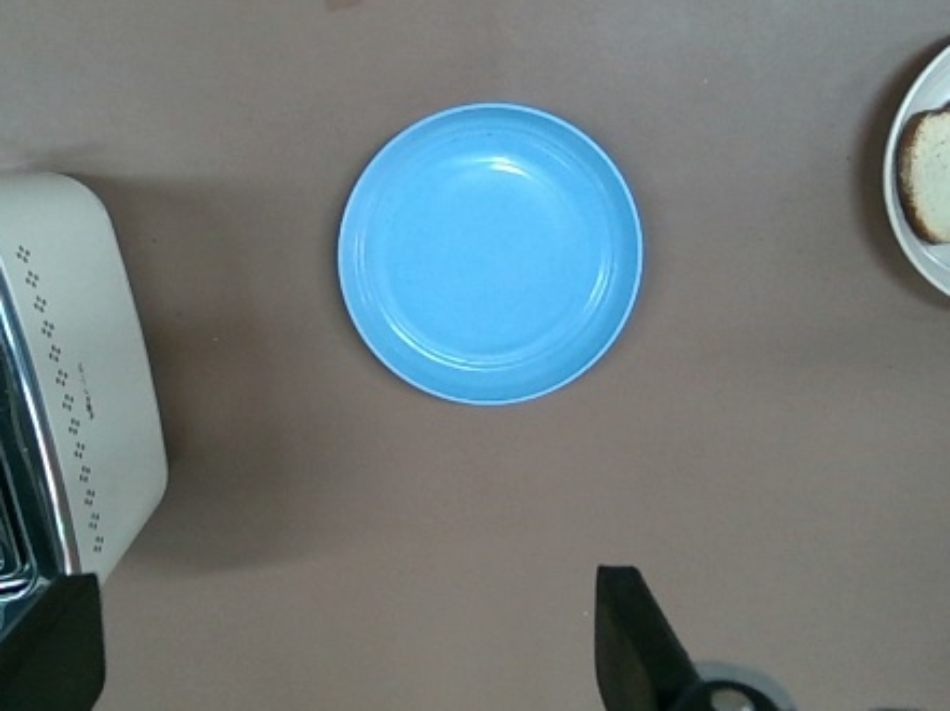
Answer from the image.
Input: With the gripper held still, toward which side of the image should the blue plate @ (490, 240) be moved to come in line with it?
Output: left
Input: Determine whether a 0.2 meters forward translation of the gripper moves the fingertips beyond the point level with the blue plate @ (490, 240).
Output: No.
